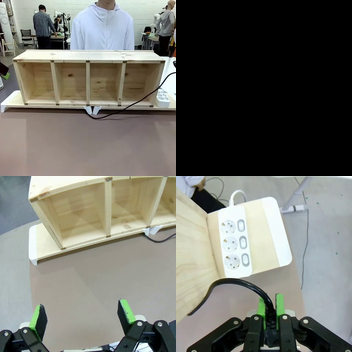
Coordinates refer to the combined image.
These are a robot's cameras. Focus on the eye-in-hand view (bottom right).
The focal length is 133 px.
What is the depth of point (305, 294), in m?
1.39
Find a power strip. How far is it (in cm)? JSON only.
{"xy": [235, 243], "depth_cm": 30.9}
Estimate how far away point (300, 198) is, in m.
1.30
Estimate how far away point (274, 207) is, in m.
0.35
